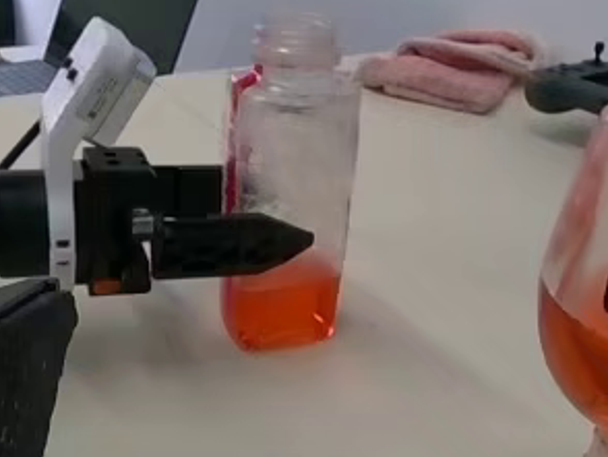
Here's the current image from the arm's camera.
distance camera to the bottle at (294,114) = 35.2 cm.
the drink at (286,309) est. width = 5.9 cm.
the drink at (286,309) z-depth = 40.0 cm.
